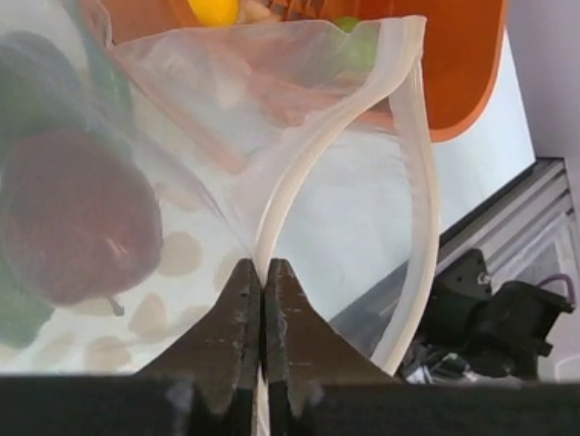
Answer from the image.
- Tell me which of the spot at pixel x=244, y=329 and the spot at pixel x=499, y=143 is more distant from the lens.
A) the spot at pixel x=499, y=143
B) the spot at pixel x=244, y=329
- A
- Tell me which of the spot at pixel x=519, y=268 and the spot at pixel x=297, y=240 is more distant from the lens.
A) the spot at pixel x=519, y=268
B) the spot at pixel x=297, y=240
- A
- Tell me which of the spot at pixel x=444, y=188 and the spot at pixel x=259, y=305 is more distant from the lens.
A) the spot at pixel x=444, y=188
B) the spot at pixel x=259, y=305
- A
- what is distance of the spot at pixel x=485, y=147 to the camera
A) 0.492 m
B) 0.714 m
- B
